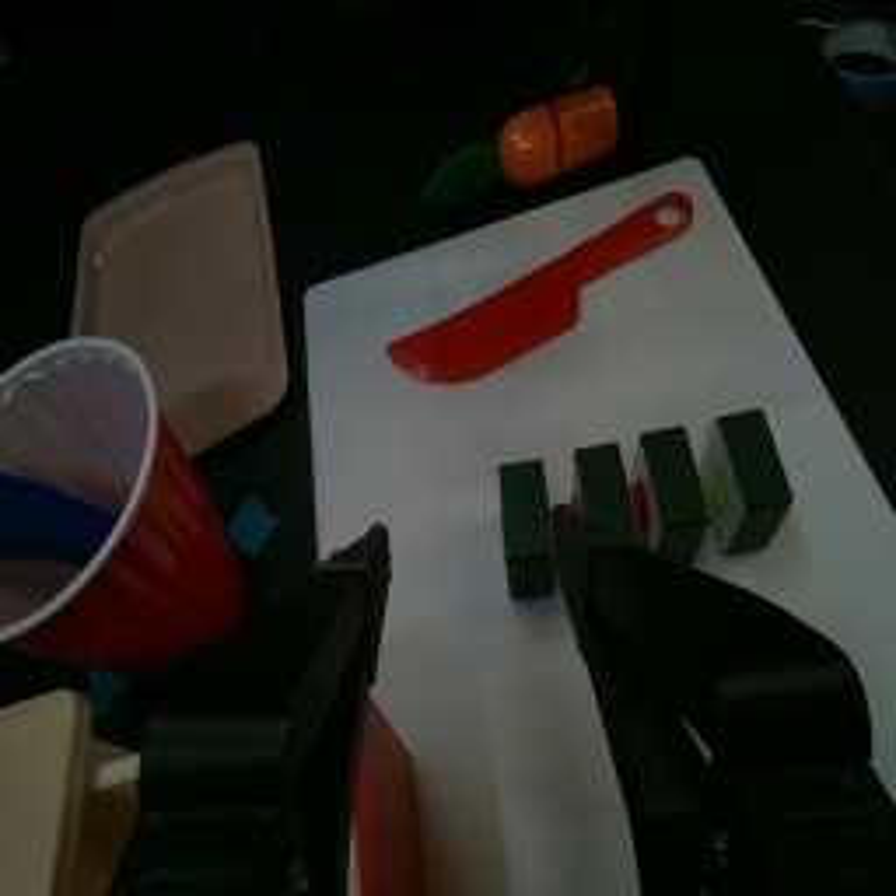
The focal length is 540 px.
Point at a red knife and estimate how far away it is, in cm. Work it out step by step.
Position in the image: (526, 302)
Edge pixels: (414, 373), (690, 222)
Size in pixels = sqrt((690 - 414)**2 + (373 - 222)**2) = 315 px
Physical size ~ 16.6 cm
Depth = focal length * physical size / size in pixels = 540 * 16.6 / 315 = 28.5 cm
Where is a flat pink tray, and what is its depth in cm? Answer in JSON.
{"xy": [169, 281], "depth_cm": 35.2}
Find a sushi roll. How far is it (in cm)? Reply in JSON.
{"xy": [645, 502], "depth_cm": 21.6}
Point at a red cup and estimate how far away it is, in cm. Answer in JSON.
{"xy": [99, 491], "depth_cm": 23.9}
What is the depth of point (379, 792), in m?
0.15
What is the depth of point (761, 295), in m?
0.28
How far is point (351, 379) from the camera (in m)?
0.29
